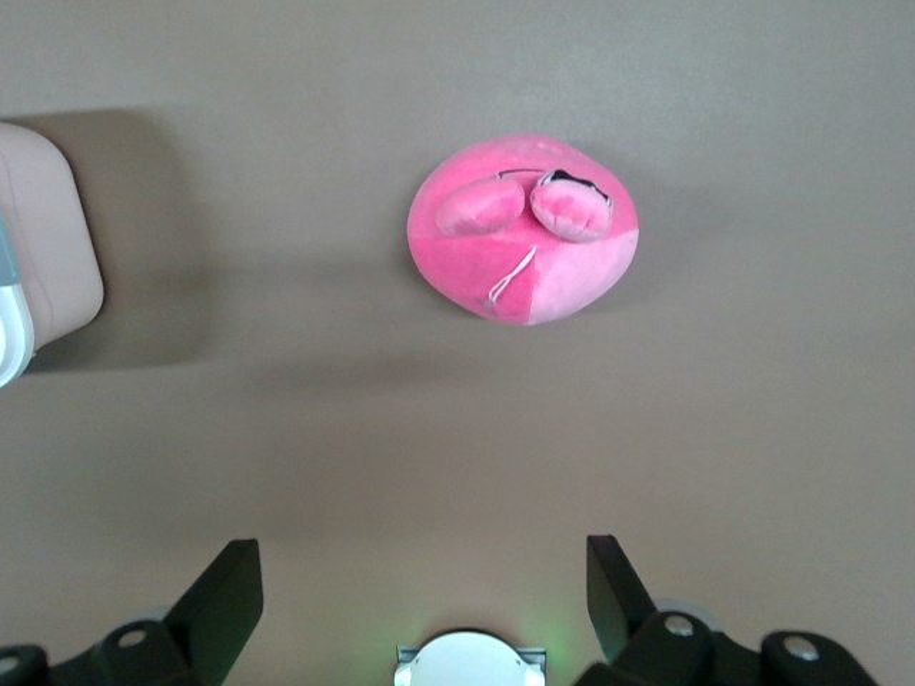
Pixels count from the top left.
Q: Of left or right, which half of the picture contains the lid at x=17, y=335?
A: left
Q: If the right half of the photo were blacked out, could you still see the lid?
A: yes
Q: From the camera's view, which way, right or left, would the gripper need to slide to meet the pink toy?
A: right
